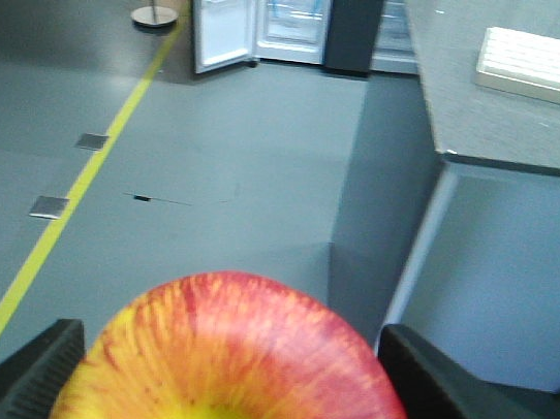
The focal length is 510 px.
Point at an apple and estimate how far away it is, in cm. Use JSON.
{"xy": [225, 384], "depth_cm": 8.9}
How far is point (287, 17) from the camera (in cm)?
269.0
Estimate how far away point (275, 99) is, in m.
2.522
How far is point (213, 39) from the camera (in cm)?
252.1
